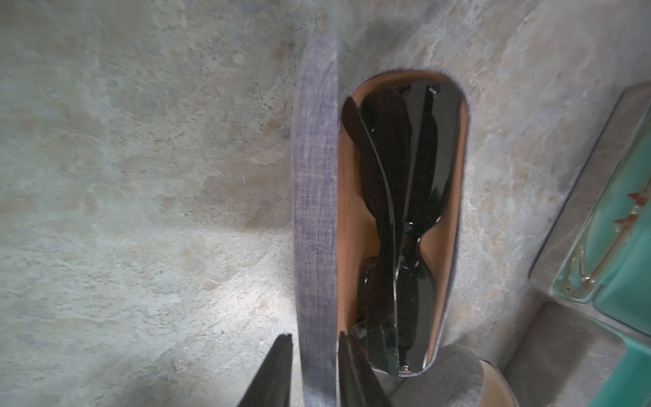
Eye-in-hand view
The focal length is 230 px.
* **the surface at (523,82) depth from viewpoint:** 14.5 cm
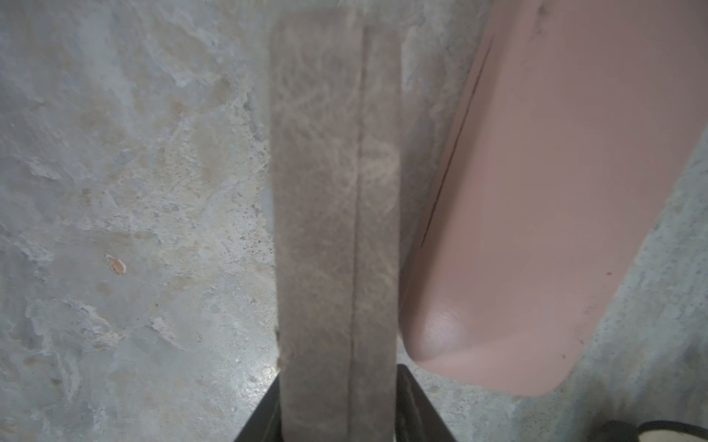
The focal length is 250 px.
* **the shut pink case near (535,191) depth from viewpoint:** 8.9 cm
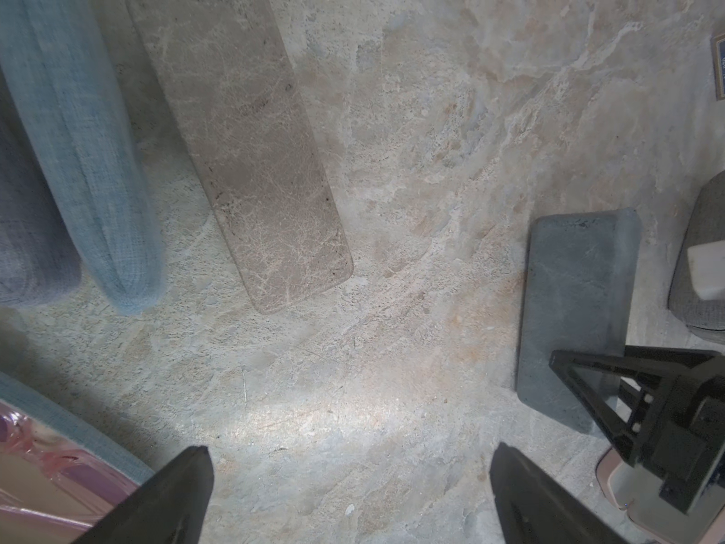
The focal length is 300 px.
* **the marble-patterned case near (250,165) depth from viewpoint:** 16.3 cm
